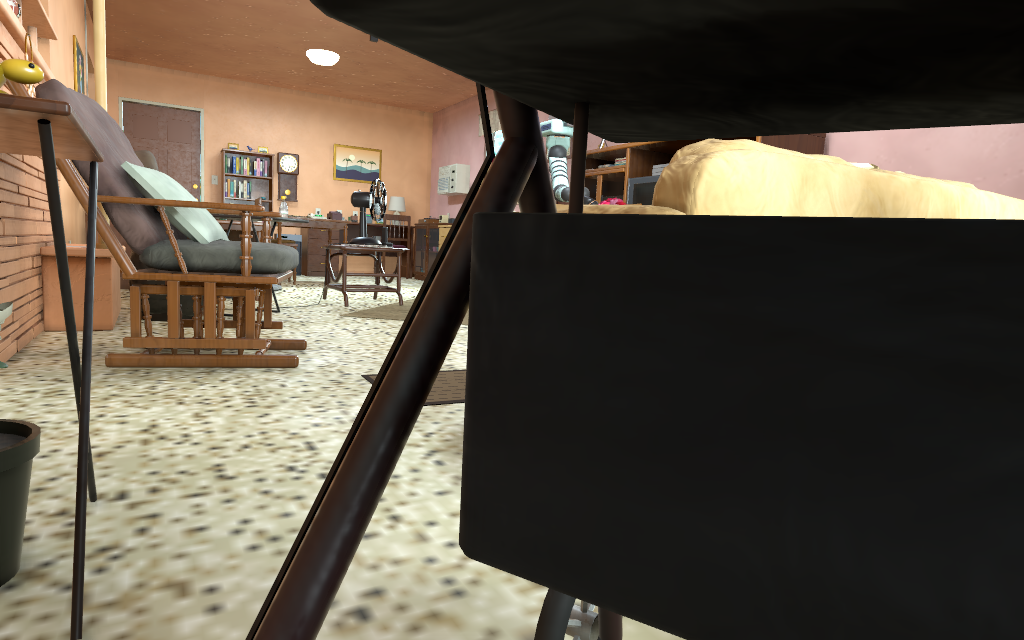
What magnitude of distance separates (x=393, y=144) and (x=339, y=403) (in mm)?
7881

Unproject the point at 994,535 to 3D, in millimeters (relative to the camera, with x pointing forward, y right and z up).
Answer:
(168, 132, -59)

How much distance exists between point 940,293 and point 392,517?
3.527ft

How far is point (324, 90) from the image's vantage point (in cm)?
831.6

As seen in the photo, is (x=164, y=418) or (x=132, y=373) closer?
(x=164, y=418)

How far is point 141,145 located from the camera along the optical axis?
7.64 meters

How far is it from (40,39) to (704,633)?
4496 millimetres

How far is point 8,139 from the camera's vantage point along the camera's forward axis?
33.66 inches

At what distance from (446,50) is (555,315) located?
4.66 inches

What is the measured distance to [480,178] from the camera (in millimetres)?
388

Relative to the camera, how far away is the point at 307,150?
854.1 centimetres

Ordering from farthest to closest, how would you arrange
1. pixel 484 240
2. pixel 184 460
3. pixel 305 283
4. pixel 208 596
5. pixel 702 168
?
1. pixel 305 283
2. pixel 184 460
3. pixel 702 168
4. pixel 208 596
5. pixel 484 240

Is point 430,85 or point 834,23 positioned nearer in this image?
point 834,23

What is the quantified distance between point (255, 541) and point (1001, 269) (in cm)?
107.6

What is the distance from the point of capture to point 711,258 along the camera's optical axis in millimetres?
203

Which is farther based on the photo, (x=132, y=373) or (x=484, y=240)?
(x=132, y=373)

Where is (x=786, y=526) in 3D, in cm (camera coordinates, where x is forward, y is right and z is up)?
(19.6, 8.7, -6.6)

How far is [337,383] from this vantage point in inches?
84.90

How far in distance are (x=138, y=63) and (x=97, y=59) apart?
5573 mm

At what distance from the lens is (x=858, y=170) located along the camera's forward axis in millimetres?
1355

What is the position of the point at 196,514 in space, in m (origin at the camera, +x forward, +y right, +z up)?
(1.095, -0.561, -0.346)

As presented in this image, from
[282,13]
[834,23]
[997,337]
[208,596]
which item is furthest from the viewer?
[282,13]

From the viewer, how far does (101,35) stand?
113.31 inches
